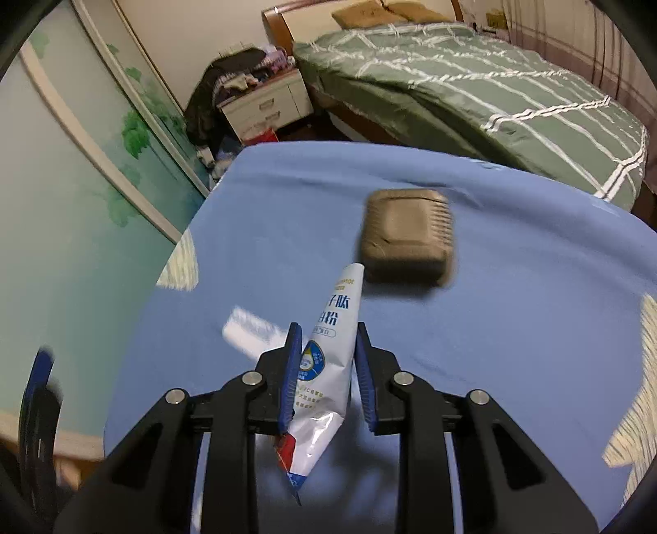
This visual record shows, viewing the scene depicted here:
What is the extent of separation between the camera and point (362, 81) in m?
0.86

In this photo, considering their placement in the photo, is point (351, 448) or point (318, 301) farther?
point (318, 301)

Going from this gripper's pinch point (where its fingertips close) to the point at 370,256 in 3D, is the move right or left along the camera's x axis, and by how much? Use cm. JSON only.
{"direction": "right", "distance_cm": 2.7}

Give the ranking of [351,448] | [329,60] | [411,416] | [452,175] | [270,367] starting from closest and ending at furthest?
[411,416]
[270,367]
[351,448]
[452,175]
[329,60]

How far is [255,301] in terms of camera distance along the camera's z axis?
19.5 centimetres

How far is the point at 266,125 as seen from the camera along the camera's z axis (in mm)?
1521

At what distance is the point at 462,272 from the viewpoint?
15.9 cm

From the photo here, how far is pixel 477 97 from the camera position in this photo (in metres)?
0.56

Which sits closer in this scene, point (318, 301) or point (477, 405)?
point (477, 405)

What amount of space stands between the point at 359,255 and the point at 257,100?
1.67 m

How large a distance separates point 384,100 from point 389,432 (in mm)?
1026

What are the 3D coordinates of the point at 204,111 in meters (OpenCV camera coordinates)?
(-0.837, -1.081, 1.334)

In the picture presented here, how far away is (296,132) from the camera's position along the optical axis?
167.6 cm

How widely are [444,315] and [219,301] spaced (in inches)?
7.01

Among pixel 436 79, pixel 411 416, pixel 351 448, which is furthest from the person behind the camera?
pixel 436 79

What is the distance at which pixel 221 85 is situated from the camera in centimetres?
119.5

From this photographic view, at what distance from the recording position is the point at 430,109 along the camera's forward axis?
0.64m

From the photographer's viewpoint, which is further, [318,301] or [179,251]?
[179,251]

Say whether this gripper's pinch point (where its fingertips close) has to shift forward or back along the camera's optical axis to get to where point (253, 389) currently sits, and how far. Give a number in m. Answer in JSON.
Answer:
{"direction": "back", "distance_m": 0.057}

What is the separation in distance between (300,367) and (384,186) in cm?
16.4

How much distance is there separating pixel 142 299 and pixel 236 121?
138.6cm

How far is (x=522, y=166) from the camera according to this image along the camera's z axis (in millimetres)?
413

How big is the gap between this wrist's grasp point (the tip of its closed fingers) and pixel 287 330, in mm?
56

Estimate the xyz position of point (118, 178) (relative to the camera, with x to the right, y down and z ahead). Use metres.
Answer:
(-0.642, -0.280, 0.545)

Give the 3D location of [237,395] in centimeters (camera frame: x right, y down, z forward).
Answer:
(-2.8, 3.9, 6.8)

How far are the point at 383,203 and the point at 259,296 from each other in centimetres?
11.8

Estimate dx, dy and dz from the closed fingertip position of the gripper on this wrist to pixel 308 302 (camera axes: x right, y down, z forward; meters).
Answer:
(-0.014, -0.012, 0.053)
